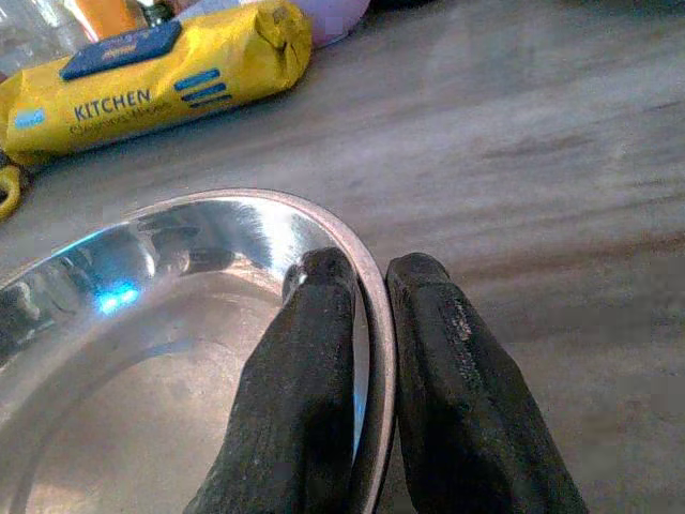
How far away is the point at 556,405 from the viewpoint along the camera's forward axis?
9.4cm

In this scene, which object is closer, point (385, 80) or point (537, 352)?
point (537, 352)

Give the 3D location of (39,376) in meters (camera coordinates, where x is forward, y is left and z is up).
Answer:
(0.164, 0.115, -0.047)

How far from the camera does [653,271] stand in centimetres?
11.4

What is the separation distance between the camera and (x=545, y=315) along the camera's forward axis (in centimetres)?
11.3

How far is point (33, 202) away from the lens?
28.8cm

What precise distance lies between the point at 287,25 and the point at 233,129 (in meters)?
0.074

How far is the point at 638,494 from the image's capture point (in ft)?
0.260

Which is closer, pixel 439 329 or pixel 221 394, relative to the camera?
pixel 439 329

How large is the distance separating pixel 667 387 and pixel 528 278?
0.134 ft

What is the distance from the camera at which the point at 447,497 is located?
62 millimetres

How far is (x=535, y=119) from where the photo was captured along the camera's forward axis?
18.5 centimetres

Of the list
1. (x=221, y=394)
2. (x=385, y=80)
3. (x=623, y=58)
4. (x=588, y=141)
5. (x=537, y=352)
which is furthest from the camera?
(x=385, y=80)

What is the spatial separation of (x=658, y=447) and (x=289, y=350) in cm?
7.5

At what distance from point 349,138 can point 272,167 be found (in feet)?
0.138

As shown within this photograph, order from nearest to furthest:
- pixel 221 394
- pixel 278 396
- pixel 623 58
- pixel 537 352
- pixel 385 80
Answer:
1. pixel 278 396
2. pixel 537 352
3. pixel 221 394
4. pixel 623 58
5. pixel 385 80

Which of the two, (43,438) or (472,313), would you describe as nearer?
(472,313)

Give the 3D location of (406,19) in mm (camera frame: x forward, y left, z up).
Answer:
(350, -50, 187)

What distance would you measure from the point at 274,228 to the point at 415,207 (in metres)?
0.053

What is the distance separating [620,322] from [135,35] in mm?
358

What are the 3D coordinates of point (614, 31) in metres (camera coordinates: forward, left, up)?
(0.227, -0.141, 0.115)

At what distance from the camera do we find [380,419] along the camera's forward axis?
7.3cm

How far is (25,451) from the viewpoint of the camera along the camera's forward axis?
141 mm
